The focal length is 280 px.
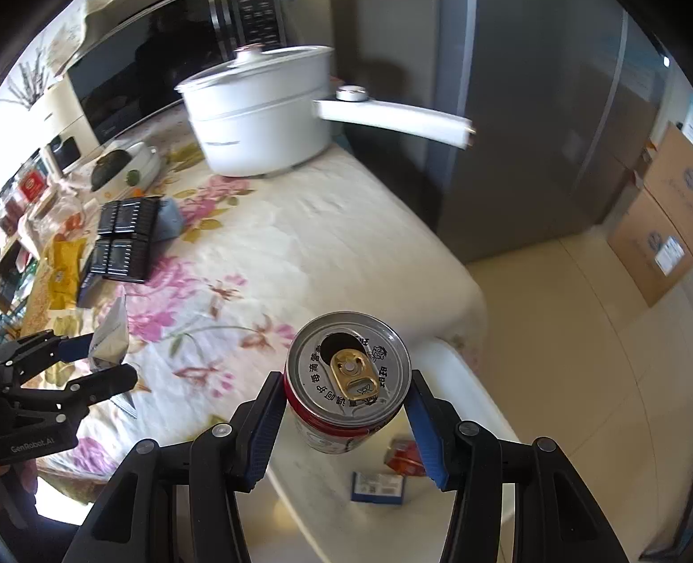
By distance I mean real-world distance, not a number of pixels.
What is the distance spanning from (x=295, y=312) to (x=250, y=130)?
0.25 metres

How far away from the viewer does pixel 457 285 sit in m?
0.25

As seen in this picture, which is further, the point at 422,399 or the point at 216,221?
the point at 216,221

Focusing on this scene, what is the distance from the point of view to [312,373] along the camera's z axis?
0.10 m

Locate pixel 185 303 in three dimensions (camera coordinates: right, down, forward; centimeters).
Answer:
(-17.2, 2.0, 25.8)

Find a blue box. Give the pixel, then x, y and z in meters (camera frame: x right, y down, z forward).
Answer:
(377, 486), at (0.054, 0.343, 0.365)

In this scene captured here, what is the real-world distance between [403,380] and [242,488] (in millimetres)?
68

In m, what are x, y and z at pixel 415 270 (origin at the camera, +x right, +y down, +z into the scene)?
(0.067, -0.011, 0.264)

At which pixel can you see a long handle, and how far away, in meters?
(407,118), 0.288 meters

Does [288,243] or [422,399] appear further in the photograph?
[288,243]

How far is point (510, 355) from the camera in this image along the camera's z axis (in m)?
0.50

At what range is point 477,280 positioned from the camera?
61.0cm

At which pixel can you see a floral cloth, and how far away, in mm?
(299,244), 294 mm

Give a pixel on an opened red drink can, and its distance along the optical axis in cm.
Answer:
(348, 377), 9.5 cm

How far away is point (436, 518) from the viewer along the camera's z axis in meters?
0.32

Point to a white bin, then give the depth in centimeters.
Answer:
(469, 395), 24.8 centimeters

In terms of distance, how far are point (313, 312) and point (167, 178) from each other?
1.437ft

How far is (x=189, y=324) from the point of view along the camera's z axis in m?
0.24

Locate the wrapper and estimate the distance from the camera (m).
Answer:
(110, 337), 0.130 m

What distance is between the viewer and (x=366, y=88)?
0.53m

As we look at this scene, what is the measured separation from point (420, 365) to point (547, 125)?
446 mm

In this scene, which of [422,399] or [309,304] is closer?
[422,399]

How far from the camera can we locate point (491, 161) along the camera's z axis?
364 millimetres
